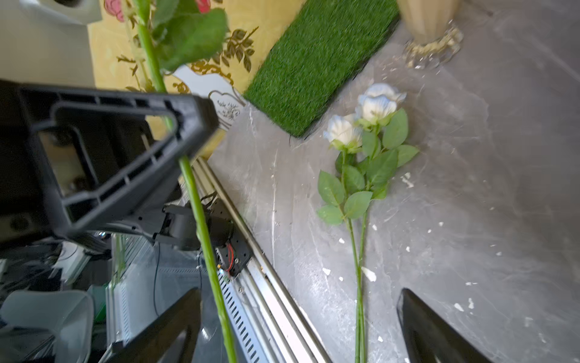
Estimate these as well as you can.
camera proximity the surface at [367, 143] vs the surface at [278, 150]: the surface at [367, 143]
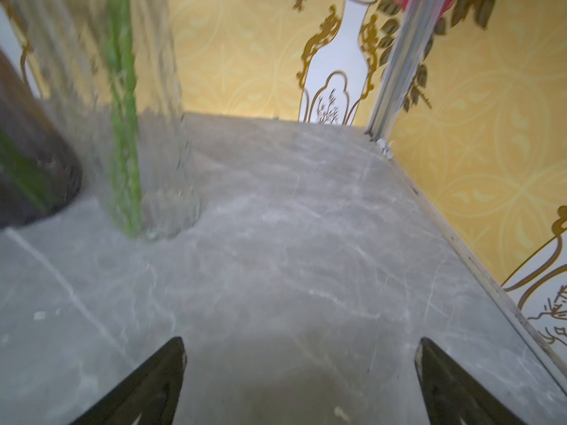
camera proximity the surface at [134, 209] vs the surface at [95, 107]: the surface at [95, 107]
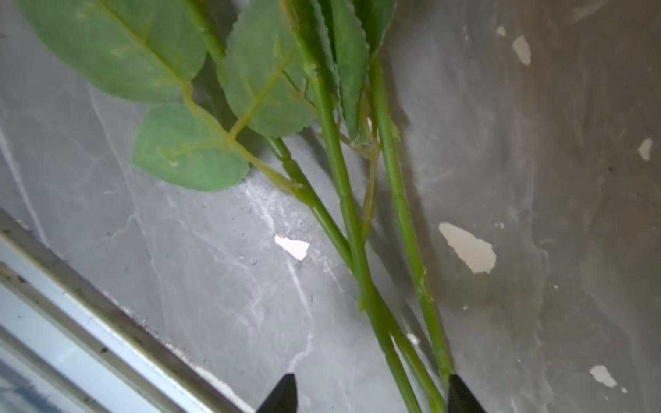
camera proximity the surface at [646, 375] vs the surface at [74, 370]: the surface at [646, 375]
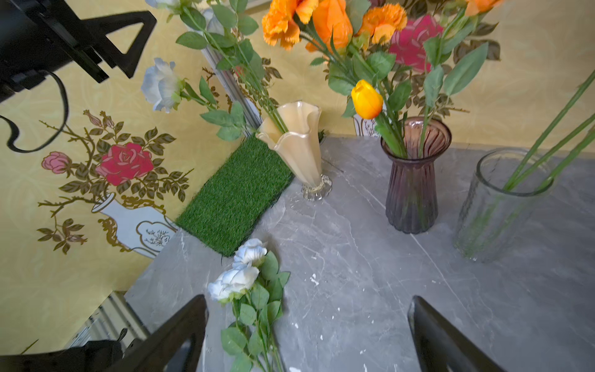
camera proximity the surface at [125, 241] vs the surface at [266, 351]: the surface at [266, 351]
